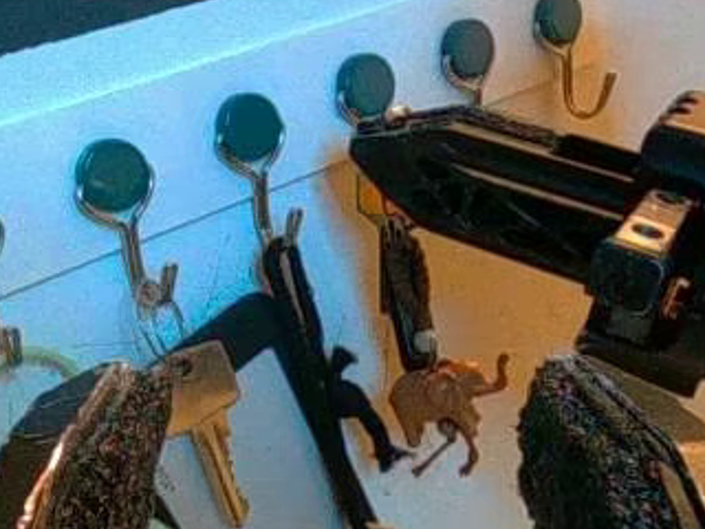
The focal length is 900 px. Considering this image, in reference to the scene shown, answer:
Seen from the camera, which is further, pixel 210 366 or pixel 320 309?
pixel 320 309

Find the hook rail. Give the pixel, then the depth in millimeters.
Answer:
[190,109], 246 millimeters

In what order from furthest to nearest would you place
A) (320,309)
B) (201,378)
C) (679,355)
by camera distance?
1. (320,309)
2. (201,378)
3. (679,355)

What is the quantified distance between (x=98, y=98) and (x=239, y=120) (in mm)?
40

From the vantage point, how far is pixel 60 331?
228 mm

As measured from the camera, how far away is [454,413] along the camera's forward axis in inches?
11.65

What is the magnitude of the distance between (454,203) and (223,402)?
8.2 centimetres

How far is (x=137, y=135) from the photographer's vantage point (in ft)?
0.780

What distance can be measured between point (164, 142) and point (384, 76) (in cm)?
7.4

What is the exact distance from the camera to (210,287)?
254 millimetres

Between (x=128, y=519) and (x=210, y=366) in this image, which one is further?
(x=210, y=366)

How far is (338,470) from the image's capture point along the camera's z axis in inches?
10.83

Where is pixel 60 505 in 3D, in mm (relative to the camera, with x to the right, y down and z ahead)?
(-27, 22, 79)

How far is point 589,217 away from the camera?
0.217 meters

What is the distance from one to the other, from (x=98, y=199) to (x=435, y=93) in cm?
11.9

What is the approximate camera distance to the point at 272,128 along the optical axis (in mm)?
257

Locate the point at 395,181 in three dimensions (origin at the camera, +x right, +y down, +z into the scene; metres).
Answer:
(0.011, -0.023, 0.247)

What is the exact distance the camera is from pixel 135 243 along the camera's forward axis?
0.237 meters
